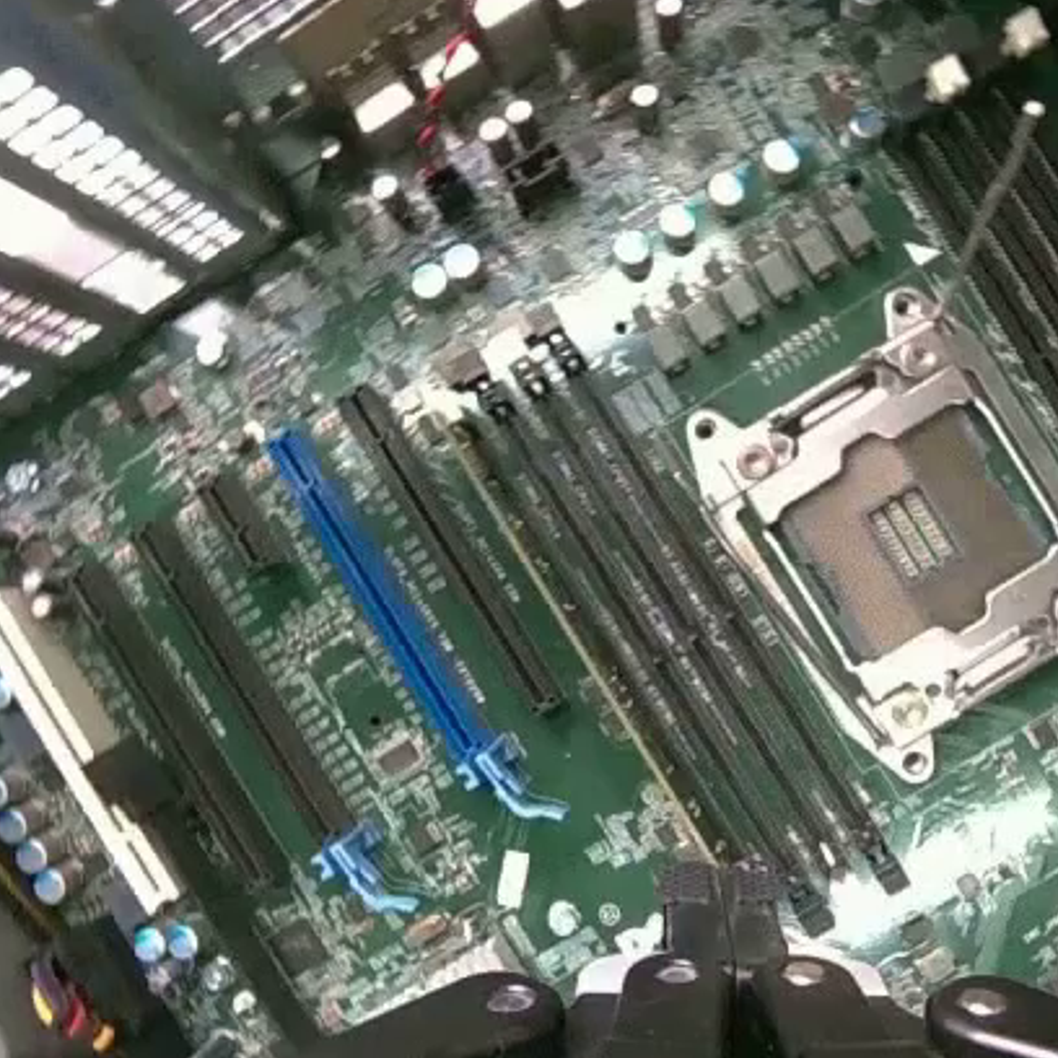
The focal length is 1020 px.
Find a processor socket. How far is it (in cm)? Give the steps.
Location: (903, 517)
Edges: (819, 387), (1007, 685)
Size in the image = √((1007 − 819)² + (685 − 387)²) = 352 px
True size ≈ 8.3 cm
Distance = focal length × true size ÷ size in the image = 1020 × 8.3 ÷ 352 = 24.1 cm
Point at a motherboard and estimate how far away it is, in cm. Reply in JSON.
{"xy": [634, 499], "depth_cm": 24.9}
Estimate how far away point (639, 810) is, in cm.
25.0
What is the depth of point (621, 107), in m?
0.25
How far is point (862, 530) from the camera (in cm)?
24.4
